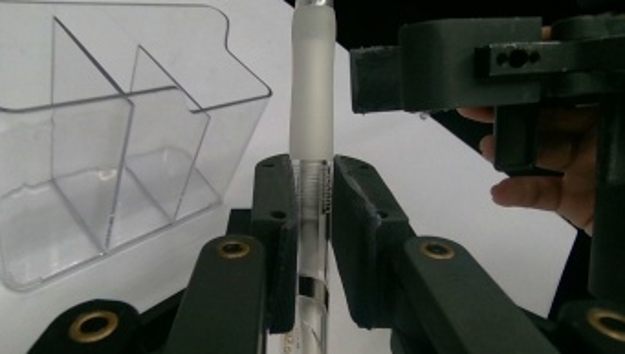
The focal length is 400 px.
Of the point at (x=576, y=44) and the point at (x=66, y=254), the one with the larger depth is the point at (x=66, y=254).
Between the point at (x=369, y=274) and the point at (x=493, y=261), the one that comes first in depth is the point at (x=369, y=274).
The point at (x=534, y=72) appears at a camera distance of 11.3 cm.
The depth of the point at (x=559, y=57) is 11.2 cm.
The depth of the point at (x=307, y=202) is 9.9 cm.
